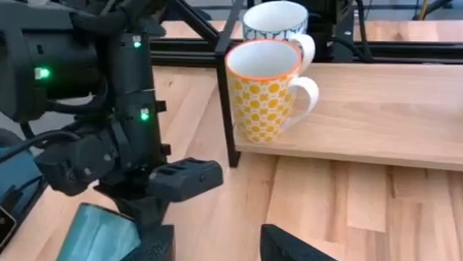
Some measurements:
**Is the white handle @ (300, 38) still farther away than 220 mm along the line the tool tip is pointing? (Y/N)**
Y.

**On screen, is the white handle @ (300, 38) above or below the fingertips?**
In the picture, the white handle @ (300, 38) is above the fingertips.

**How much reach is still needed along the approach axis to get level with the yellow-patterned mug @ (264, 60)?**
Measured along the approach axis, the fingertips are short of the yellow-patterned mug @ (264, 60) by 0.325 m.

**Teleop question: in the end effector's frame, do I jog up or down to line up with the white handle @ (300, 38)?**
In the gripper's frame, the vertical direction toward the white handle @ (300, 38) is up.

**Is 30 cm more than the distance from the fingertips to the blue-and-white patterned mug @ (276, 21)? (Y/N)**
N.

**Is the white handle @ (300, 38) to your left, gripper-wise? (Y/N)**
N.

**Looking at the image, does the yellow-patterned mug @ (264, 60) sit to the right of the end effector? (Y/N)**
Y.

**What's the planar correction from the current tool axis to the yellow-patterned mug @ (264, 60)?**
Aligning the claw with the yellow-patterned mug @ (264, 60) in the gripper's frame takes 0.077 m right and 0.048 m up.

